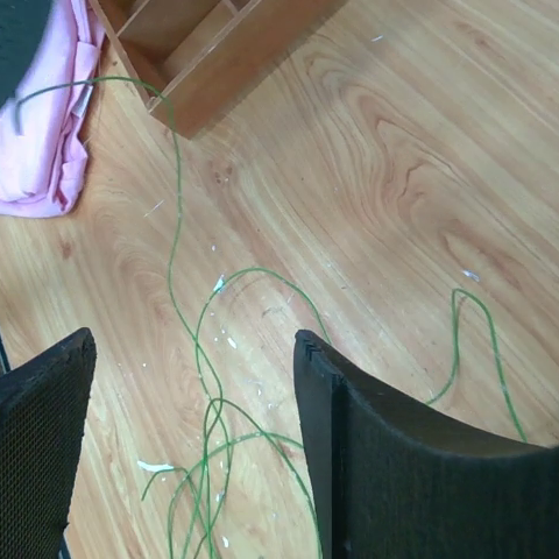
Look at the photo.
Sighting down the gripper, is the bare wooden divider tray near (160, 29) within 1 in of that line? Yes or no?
No
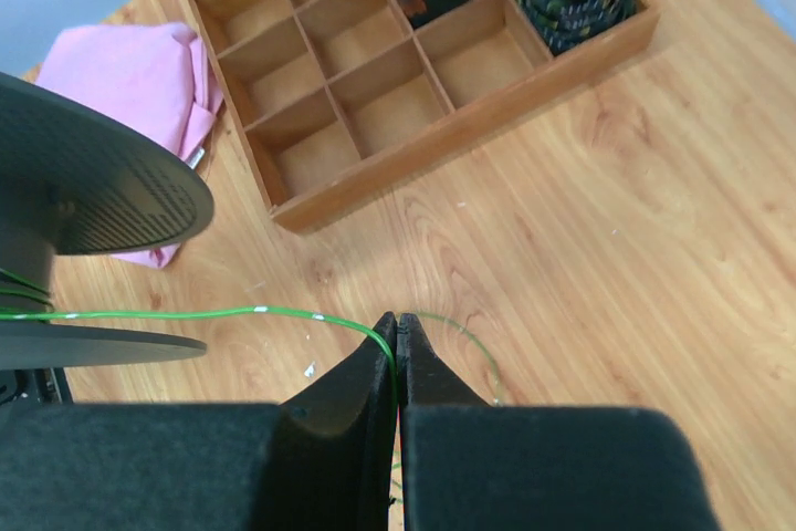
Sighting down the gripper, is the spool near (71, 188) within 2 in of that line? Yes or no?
No
